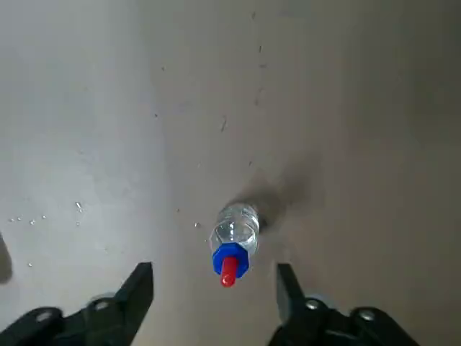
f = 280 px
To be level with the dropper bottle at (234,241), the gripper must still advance 125 millimeters.
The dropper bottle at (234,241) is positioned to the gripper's right.
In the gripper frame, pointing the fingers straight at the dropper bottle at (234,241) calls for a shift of 11 millimeters right and 29 millimeters down.
